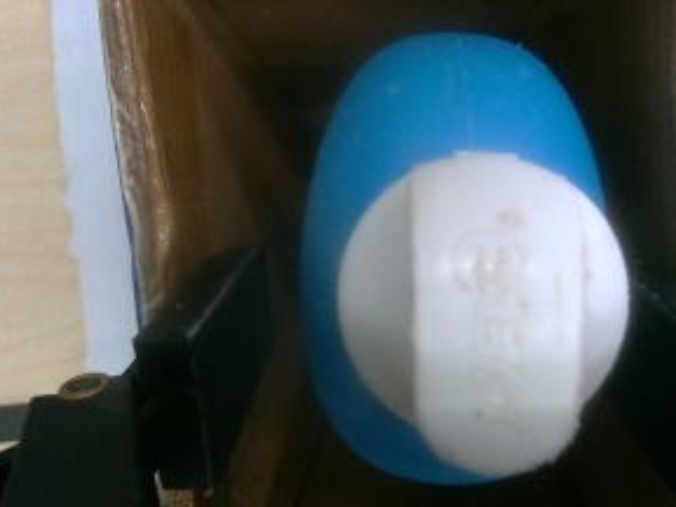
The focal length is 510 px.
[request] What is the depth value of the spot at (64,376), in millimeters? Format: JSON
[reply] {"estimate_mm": 281}
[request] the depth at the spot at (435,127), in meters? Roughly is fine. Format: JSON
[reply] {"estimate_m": 0.08}
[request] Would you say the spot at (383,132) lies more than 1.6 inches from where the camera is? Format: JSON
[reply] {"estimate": true}
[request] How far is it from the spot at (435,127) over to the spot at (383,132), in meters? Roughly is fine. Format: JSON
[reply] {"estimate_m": 0.01}
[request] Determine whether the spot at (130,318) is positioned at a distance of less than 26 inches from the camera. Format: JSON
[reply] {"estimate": true}
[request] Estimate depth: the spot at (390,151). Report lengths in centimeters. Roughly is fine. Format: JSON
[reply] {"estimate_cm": 8}
